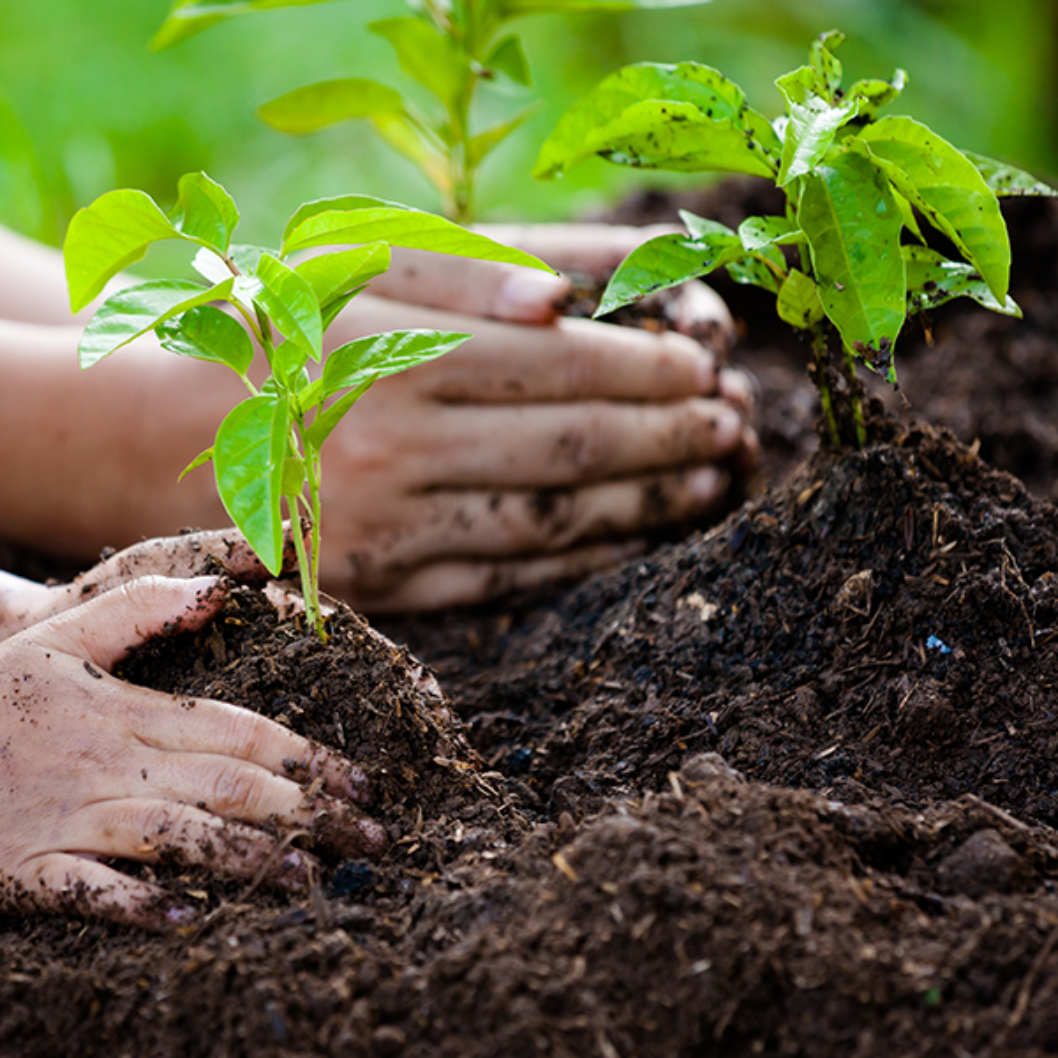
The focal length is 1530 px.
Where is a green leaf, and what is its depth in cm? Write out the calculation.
Location: (392, 231)
Edge pixels: (293, 217), (551, 270)
Span in pixels = √((551 - 293)² + (270 - 217)²) = 263 px
True span ≈ 7.7 cm
Depth = focal length · true span / span in pixels = 1530 · 7.7 / 263 = 44.8 cm
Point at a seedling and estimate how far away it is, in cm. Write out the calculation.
Location: (822, 216)
Edge pixels: (572, 110), (1020, 311)
Span in pixels = √((1020 - 572)² + (311 - 110)²) = 491 px
True span ≈ 15.7 cm
Depth = focal length · true span / span in pixels = 1530 · 15.7 / 491 = 48.9 cm
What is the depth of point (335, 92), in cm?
68.3
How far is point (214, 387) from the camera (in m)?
0.704
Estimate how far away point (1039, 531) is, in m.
0.526
